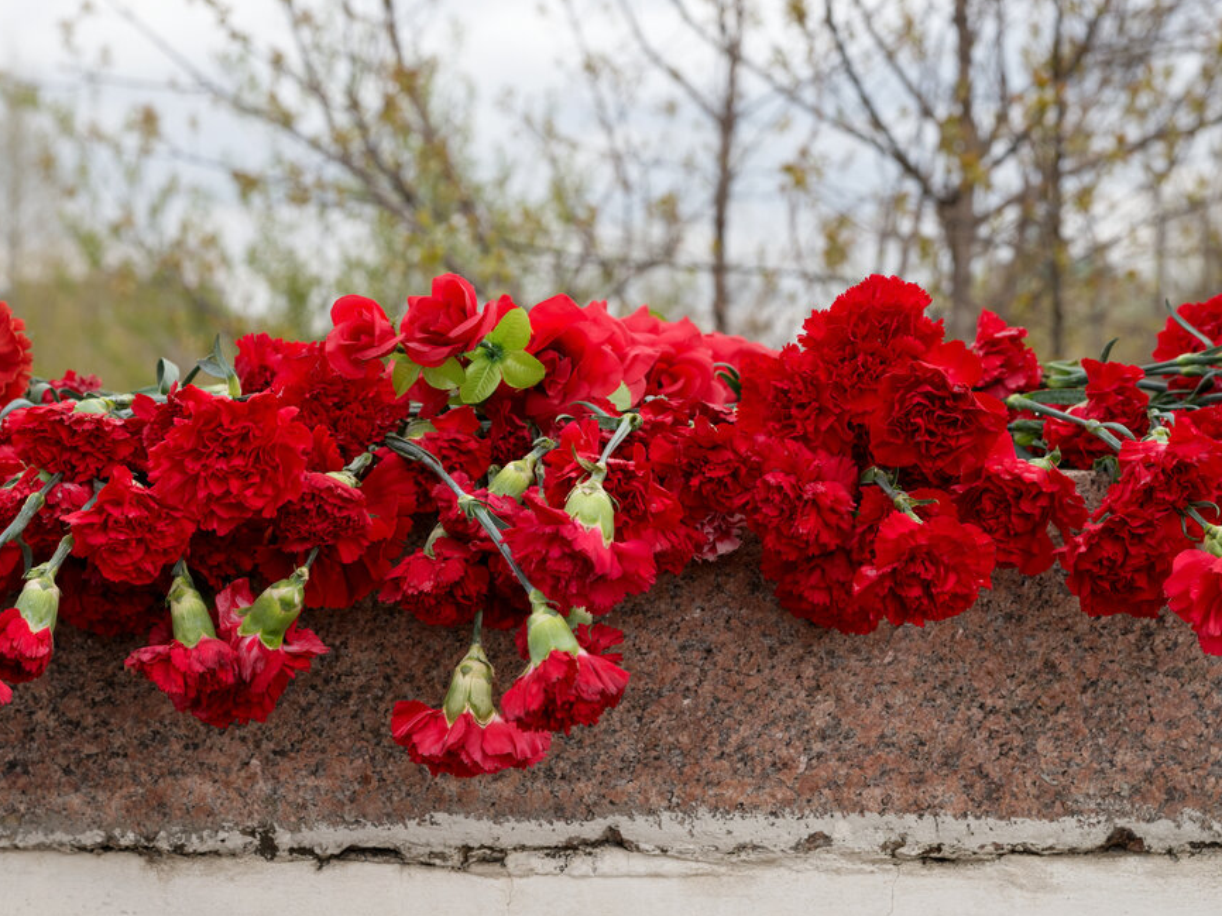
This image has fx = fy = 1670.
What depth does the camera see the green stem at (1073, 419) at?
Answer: Approximately 72.5cm.
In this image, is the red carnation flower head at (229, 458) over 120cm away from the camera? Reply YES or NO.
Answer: NO
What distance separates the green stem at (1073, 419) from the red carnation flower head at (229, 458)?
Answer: Roughly 36.0cm.
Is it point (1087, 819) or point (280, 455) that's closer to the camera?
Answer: Point (280, 455) sits closer.
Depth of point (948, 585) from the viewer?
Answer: Looks like 66.6cm.
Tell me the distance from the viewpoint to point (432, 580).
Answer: Around 68.3cm.
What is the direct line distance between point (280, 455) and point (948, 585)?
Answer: ~27.2cm
